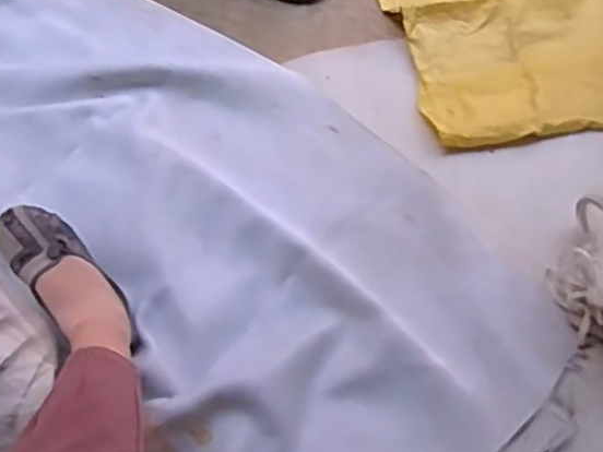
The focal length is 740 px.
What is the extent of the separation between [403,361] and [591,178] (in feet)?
1.406

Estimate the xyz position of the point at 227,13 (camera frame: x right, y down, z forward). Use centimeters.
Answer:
(-13.6, -39.1, 131.8)

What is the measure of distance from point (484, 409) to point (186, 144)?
1.733 ft

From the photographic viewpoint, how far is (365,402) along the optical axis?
3.049 ft

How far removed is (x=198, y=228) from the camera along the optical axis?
3.320ft

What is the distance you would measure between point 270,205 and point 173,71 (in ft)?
1.010

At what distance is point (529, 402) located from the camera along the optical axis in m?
0.953

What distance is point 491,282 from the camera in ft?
3.437

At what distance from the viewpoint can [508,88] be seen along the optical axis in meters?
1.224

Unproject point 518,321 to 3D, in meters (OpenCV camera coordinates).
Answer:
(0.275, 0.118, 1.020)

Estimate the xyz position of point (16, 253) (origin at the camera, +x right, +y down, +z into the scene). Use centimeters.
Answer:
(-35.0, 3.4, 88.3)

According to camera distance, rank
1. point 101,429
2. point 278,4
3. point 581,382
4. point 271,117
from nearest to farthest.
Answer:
point 101,429 < point 581,382 < point 271,117 < point 278,4

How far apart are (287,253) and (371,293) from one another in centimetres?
12.0

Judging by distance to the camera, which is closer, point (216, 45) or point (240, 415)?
point (240, 415)

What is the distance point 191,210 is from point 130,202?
0.088m

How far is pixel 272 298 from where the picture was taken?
992 millimetres

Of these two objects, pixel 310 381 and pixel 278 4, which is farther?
pixel 278 4

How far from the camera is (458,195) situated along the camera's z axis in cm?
111.6

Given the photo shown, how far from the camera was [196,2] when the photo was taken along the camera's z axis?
4.387 ft

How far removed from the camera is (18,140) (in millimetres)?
1054

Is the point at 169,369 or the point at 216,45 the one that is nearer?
the point at 169,369

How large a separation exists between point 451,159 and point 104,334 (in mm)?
590

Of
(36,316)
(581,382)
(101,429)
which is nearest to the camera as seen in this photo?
(101,429)
